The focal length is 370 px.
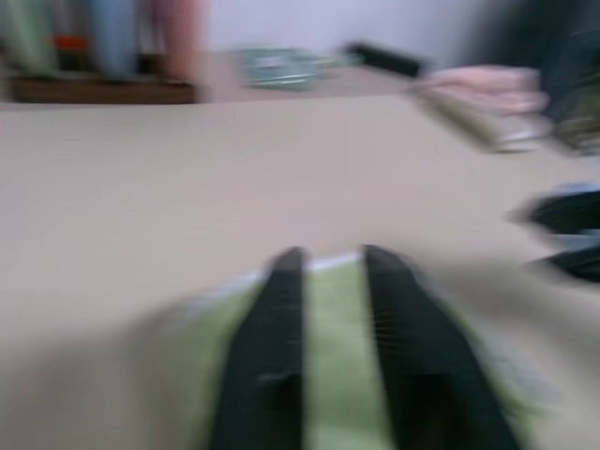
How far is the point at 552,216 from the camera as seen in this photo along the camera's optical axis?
21.1cm

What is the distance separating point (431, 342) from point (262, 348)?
0.096 feet

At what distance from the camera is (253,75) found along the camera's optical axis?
0.557 meters

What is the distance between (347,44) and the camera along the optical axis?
75.9cm

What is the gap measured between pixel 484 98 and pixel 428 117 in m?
0.101

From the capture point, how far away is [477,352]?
64 millimetres

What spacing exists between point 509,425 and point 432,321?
1.9 centimetres

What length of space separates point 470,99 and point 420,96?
8.4cm

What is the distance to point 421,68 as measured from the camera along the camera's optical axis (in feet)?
2.472

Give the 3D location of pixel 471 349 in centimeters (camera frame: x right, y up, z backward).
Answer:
(3.0, -2.1, -6.4)

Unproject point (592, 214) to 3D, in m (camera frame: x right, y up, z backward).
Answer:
(0.164, 0.007, -0.204)

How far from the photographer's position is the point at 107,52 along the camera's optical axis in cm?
37.9

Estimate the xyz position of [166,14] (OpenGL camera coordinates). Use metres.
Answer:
(-0.142, 0.226, -0.389)

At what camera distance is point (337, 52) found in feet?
2.550

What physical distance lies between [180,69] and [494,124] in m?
0.446

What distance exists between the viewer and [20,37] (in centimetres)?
34.5

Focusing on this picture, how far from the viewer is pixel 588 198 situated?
20.4 cm
